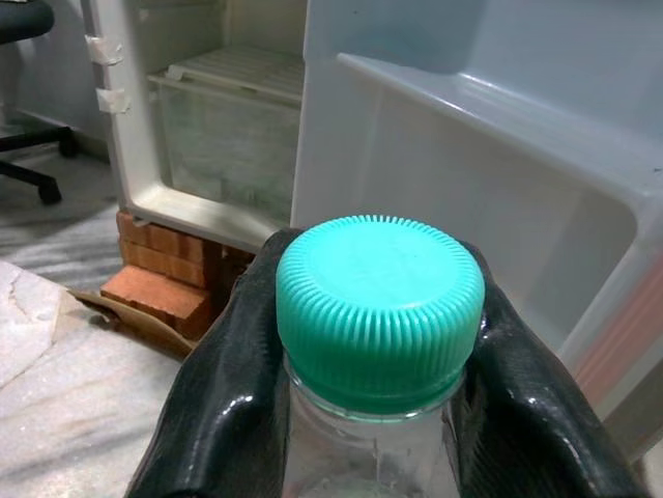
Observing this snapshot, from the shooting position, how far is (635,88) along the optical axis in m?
0.26

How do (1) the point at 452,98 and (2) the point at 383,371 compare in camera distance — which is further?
(1) the point at 452,98

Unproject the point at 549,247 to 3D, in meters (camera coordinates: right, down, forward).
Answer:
(0.173, 0.002, 0.325)

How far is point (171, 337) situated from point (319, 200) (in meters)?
0.50

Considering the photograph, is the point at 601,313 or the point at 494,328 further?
the point at 601,313

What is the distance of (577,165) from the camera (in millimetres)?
247

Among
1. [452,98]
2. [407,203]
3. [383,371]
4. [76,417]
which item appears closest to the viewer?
[383,371]

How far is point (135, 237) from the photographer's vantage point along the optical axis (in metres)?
0.90

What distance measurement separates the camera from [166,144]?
835 mm

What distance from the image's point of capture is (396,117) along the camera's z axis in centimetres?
42.1

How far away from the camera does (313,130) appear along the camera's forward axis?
0.47m

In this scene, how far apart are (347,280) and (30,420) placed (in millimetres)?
901

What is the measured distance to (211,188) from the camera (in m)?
0.86

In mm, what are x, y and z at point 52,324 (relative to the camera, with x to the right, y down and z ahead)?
(-584, 167, 880)

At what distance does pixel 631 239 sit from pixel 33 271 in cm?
115.9

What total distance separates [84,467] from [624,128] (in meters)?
0.85

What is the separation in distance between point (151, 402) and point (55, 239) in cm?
58.6

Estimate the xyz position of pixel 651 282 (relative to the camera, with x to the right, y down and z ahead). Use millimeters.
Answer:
(173, 20, 222)

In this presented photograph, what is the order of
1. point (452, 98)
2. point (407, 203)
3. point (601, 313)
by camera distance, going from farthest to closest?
point (407, 203), point (452, 98), point (601, 313)

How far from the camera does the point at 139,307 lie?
87.7 cm

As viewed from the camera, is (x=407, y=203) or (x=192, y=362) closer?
(x=192, y=362)

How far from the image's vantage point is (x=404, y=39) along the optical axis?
15.90 inches

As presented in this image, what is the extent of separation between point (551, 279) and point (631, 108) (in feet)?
0.44
